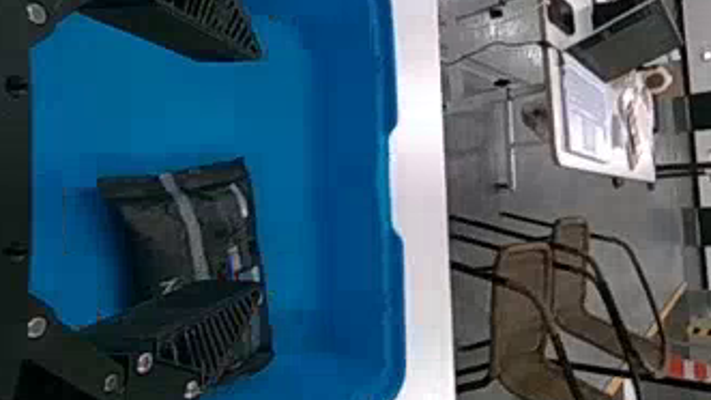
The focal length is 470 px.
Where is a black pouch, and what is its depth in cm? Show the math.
Pixel: (185, 209)
Edges: (136, 281), (262, 263)
Apparent span = sqrt((262 - 136)^2 + (281 - 263)^2) = 127 px
Physical span ≈ 7.3 cm
Depth = focal length * physical span / apparent span = 470 * 7.3 / 127 = 27.0 cm
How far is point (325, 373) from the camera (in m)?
0.34
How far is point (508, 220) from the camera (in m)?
2.37
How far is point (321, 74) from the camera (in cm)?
38.5
